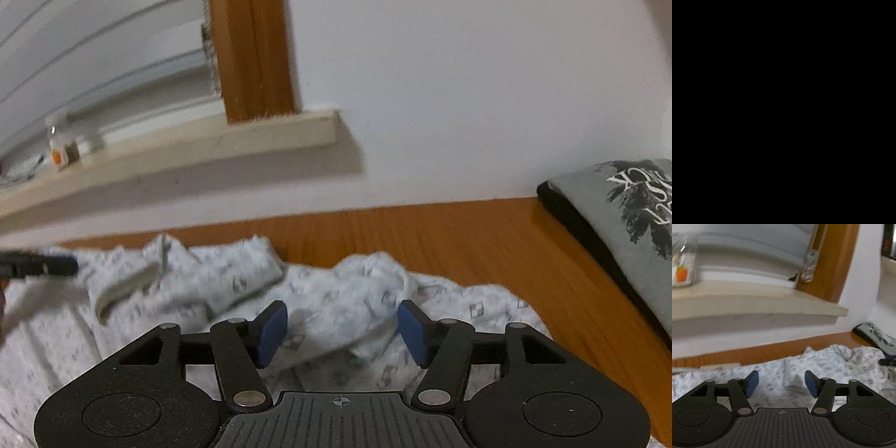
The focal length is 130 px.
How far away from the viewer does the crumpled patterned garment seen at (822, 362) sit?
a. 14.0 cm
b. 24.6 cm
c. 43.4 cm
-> b
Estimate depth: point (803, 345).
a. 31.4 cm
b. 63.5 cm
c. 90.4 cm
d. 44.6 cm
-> a
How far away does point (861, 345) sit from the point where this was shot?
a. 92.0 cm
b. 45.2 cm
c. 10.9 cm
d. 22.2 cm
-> b
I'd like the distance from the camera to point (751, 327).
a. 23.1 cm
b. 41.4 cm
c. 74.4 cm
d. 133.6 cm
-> a
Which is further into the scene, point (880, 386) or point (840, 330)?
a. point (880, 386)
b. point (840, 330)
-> b
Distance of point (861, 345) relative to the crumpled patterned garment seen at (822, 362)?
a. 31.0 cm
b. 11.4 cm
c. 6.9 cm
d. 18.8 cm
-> a
